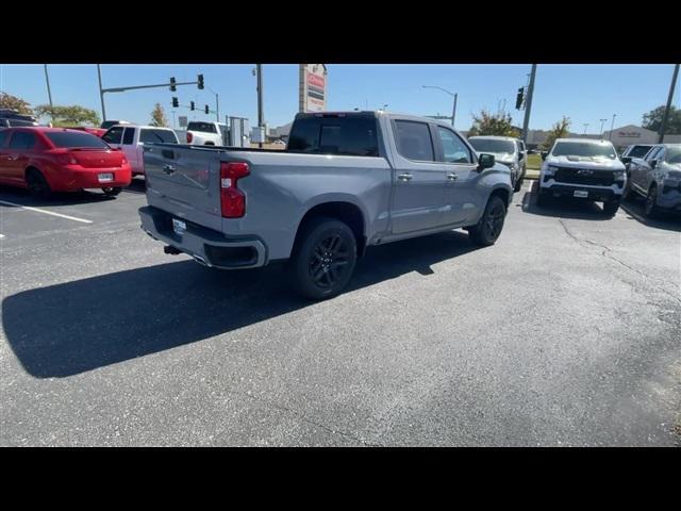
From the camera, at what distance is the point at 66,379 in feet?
8.71

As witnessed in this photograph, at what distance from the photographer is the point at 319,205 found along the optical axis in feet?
12.8

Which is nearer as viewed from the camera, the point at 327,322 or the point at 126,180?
the point at 327,322

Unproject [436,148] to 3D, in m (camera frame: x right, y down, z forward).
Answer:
(1.28, -1.43, 5.17)

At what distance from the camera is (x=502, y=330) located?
12.0 feet

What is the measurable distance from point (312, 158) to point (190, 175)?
3.66 feet

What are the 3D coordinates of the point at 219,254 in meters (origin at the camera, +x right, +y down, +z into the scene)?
(-1.01, 0.00, 3.25)

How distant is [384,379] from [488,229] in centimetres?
448

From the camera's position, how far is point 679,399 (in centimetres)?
272

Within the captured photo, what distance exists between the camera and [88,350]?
302 cm

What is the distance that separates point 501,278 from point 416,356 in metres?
2.47

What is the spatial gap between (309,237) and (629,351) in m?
3.02

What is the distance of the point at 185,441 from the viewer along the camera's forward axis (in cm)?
216

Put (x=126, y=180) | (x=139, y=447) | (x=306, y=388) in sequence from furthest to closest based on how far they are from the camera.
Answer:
(x=126, y=180) → (x=306, y=388) → (x=139, y=447)

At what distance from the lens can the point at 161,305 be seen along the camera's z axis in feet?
12.7

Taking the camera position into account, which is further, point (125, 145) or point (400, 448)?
point (125, 145)

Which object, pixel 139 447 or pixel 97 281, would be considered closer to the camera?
pixel 139 447

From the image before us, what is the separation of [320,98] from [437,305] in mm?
24576

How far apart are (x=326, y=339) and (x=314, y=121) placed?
9.62ft

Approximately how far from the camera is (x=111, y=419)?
229cm

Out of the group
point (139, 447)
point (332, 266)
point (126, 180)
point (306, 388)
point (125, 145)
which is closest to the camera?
point (139, 447)

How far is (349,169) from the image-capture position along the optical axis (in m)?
3.94

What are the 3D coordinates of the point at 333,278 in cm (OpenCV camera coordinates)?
(-7, 25, 420)
